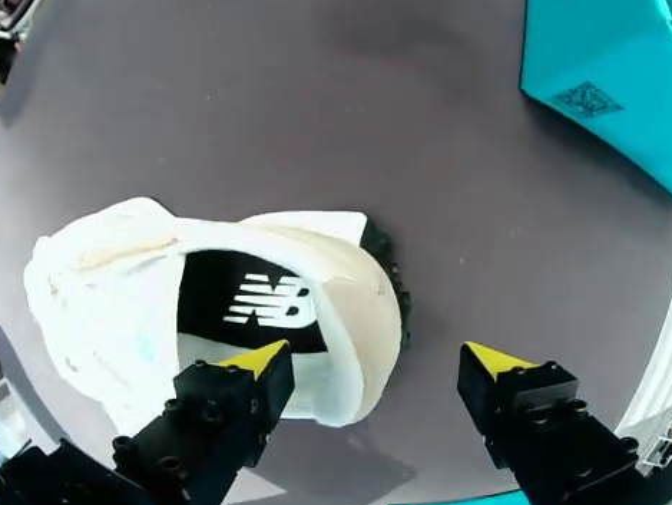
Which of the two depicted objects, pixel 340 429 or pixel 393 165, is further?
pixel 340 429

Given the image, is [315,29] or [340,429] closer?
[315,29]

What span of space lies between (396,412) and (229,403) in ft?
0.595

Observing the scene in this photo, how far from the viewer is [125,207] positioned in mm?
174

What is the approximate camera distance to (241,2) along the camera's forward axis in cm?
16.6

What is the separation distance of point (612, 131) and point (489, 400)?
0.238 metres

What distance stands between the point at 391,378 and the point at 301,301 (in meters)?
0.104

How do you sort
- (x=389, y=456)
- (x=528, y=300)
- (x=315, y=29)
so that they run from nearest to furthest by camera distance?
1. (x=315, y=29)
2. (x=528, y=300)
3. (x=389, y=456)

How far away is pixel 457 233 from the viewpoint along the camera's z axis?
7.58 inches

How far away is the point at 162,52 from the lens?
17.2 centimetres

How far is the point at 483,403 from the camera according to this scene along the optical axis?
7.7 centimetres

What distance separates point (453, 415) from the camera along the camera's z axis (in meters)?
0.216

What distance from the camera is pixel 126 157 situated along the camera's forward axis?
185 mm

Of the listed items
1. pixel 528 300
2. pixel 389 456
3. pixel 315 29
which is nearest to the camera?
pixel 315 29

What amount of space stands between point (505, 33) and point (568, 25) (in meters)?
0.064

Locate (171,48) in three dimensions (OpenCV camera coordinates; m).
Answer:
(-0.138, -0.155, 0.172)

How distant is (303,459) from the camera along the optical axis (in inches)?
8.79

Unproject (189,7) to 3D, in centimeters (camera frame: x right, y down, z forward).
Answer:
(-13.1, -19.4, 16.5)

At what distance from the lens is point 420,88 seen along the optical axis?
17.7 centimetres

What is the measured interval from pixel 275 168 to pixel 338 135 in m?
0.046

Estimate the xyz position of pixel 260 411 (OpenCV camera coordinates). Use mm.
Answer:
(-26, 51, 86)

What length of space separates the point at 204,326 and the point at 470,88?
0.234 m
